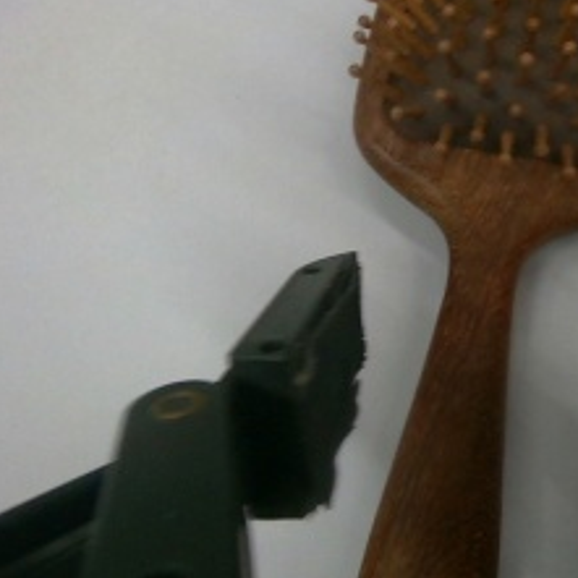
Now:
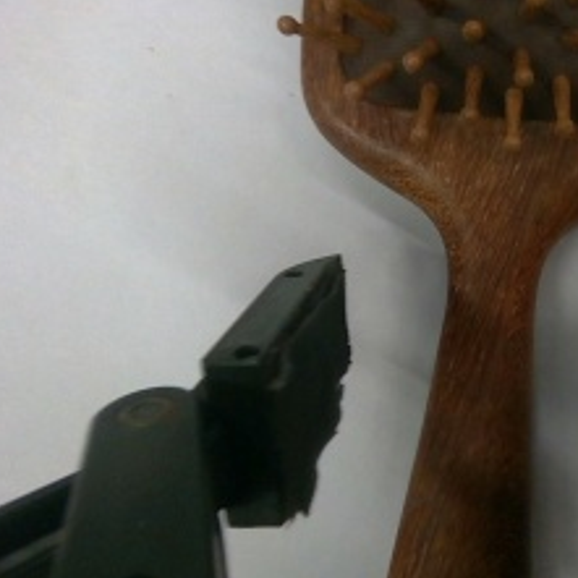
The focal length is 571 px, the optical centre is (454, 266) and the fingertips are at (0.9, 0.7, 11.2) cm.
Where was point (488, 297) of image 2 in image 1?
[478, 281]
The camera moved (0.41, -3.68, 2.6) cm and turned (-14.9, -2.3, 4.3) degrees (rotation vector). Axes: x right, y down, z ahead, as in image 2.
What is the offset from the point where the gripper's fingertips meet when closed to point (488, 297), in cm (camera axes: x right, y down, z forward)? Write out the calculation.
Same point in image 1: (478, 281)
Lens distortion: small
Without the rotation = (478, 281) rotated by (14.9, 2.3, -4.3) degrees = (497, 127)
Parallax in y = 127 - 297 = -170 px
Pixels from centre = 127 - 266 = -139 px
Depth = (focal length * move down - pixels from centre * move ahead) / parallax = (571 * (-3.68) - (-139) * 2.6) / (-170) = (-2101.28 - (-361.4)) / (-170) = -1739.88 / (-170) = 10.2 cm
Right of the camera = (x - centre x) * depth / focal length = (488 - 454) * 10.2 / 571 = 0.6 cm
Down from the camera = (y - centre y) * depth / focal length = (297 - 266) * 10.2 / 571 = 0.6 cm
From the fingertips = (right, down, depth) - fingertips = (0.6, 0.6, 10.2) - (0.9, 0.7, 11.2) = (-0.3, -0.1, -1.0) cm
Between the fingers? yes
